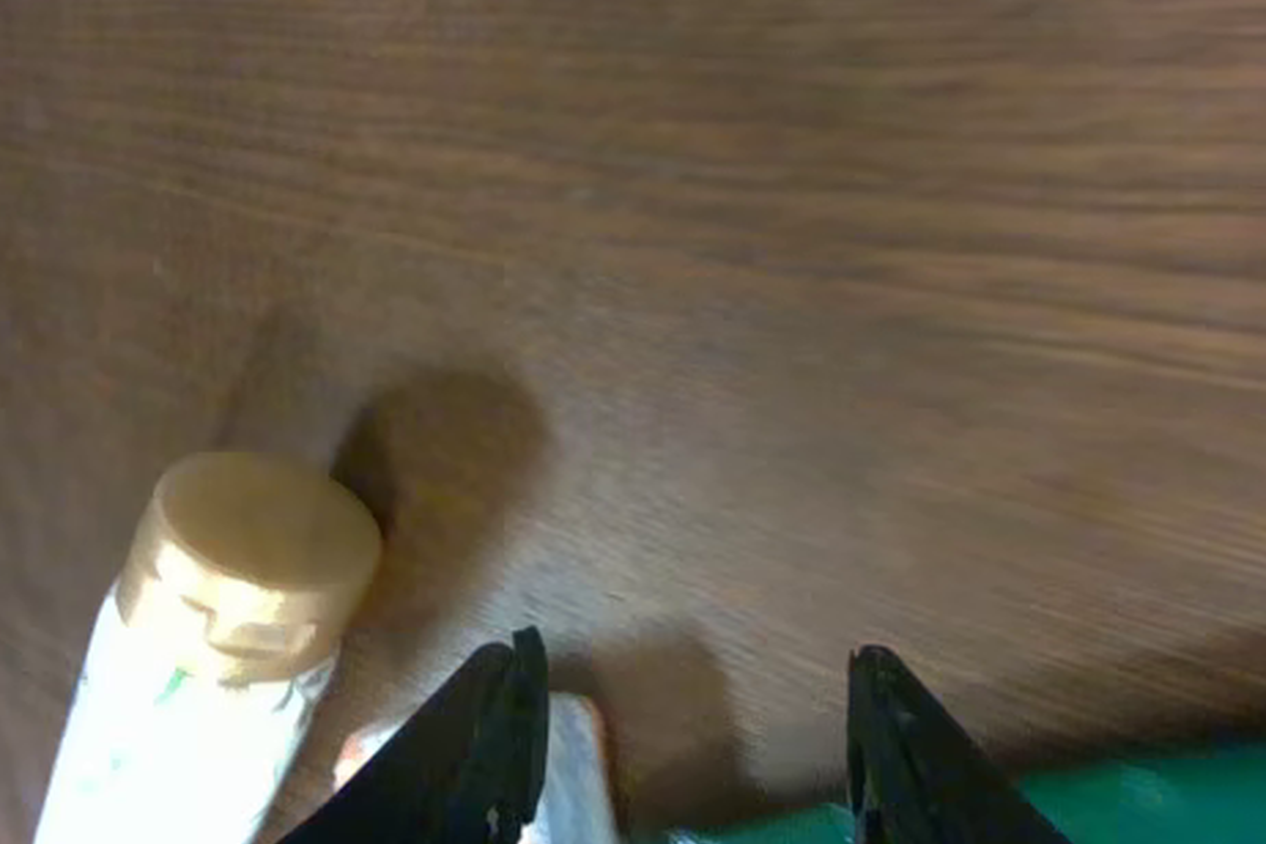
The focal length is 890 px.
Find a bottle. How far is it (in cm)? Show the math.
Pixel: (256, 549)
Edges: (93, 635), (305, 724)
Span in the image = sqrt((305 - 93)^2 + (724 - 635)^2) = 230 px
Real span ≈ 4.7 cm
Distance = focal length * real span / span in the image = 890 * 4.7 / 230 = 18.2 cm
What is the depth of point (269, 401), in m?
0.23
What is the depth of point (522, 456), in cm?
18.6
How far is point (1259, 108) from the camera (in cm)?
12.2
